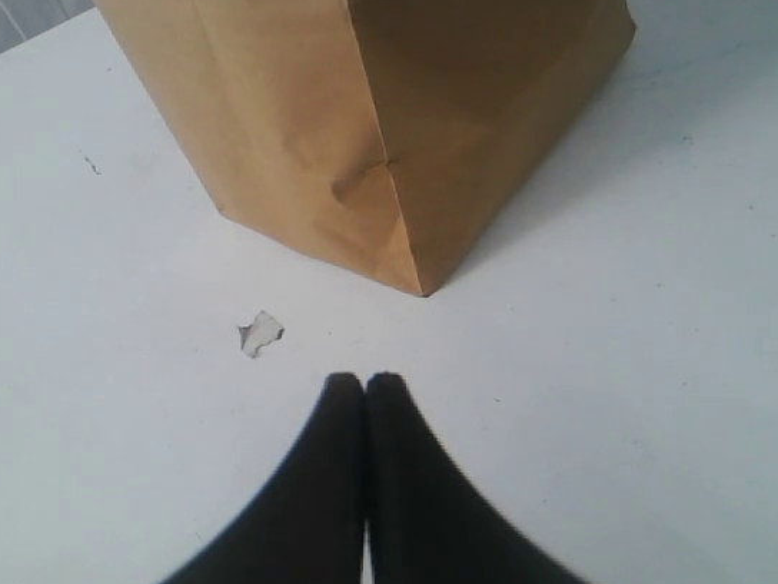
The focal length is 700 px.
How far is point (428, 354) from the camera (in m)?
0.290
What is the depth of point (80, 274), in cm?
38.6
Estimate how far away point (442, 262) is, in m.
0.306
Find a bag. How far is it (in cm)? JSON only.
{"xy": [371, 83], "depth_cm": 22.8}
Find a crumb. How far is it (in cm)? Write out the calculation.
Location: (261, 335)
Opposite edges: (240, 347), (277, 319)
Apparent size = sqrt((277 - 240)^2 + (347 - 319)^2) = 46 px
Real size ≈ 2.1 cm
Depth = focal length * real size / apparent size = 700 * 2.1 / 46 = 32.0 cm
